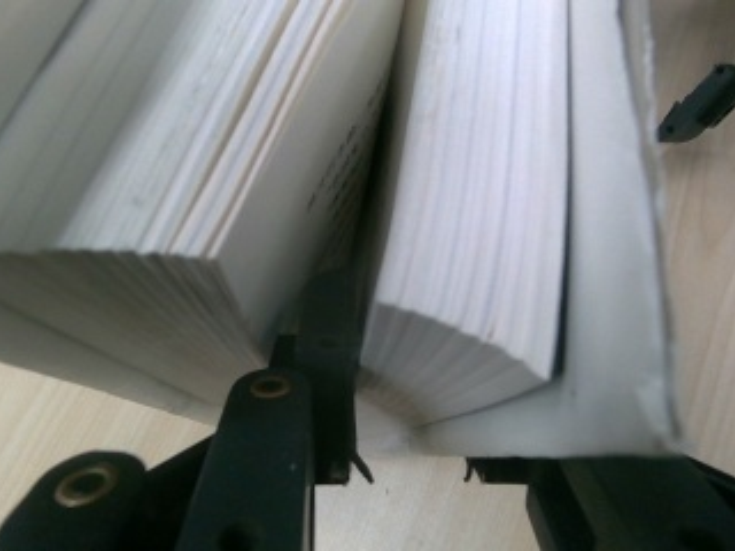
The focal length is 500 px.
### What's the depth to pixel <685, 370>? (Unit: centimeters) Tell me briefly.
It's 20 centimeters away.

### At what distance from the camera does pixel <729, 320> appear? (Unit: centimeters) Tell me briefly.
The depth is 21 centimeters.

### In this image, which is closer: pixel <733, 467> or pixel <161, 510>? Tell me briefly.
It looks like pixel <161, 510> is nearer.

